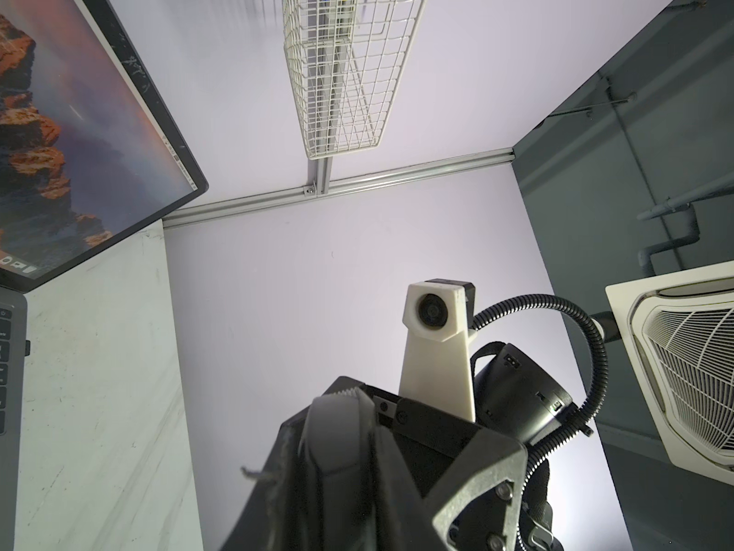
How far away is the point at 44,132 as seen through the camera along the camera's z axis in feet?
0.622

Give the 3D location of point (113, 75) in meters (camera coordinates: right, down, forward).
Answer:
(-0.173, -0.127, 0.193)

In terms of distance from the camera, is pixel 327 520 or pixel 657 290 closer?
pixel 327 520

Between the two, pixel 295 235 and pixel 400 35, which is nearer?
pixel 400 35

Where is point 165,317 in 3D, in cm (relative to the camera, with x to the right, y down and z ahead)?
(-41.8, 8.2, 60.4)

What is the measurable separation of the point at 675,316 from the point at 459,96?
5.664 ft

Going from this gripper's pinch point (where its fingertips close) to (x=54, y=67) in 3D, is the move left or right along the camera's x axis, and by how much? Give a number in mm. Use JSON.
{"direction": "left", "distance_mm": 181}

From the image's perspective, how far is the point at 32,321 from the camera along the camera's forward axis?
290mm

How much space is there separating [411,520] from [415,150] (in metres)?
0.791

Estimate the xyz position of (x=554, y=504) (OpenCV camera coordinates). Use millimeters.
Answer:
(431, 499, 772)

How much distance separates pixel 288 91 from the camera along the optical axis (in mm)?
479

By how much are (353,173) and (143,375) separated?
0.610 metres

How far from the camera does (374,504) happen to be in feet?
0.248

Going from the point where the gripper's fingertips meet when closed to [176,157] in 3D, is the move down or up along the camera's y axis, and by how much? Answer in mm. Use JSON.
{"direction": "up", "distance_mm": 155}

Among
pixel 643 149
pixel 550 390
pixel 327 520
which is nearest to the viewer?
pixel 327 520

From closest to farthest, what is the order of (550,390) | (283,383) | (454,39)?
(550,390) < (454,39) < (283,383)

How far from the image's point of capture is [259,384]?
0.699 m

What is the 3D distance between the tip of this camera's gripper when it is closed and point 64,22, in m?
0.254

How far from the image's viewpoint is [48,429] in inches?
11.30

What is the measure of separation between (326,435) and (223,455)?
0.727 metres

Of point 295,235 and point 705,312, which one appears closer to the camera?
point 295,235

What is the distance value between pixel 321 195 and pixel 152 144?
55.9cm

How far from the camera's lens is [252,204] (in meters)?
0.752

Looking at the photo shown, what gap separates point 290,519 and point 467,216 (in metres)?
0.873

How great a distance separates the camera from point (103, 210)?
0.874 feet

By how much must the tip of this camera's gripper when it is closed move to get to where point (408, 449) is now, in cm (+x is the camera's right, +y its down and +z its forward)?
(3.3, 4.9, 9.7)

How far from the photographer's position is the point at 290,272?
75.8cm
